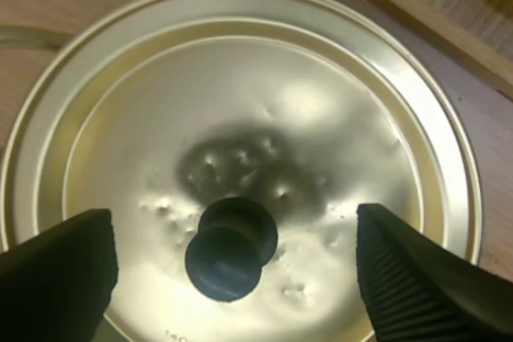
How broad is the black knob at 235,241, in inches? 0.8
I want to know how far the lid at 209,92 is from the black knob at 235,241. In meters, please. 0.052
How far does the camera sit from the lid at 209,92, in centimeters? 14.8
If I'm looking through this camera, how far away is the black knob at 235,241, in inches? 4.9
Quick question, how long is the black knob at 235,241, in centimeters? 3.4
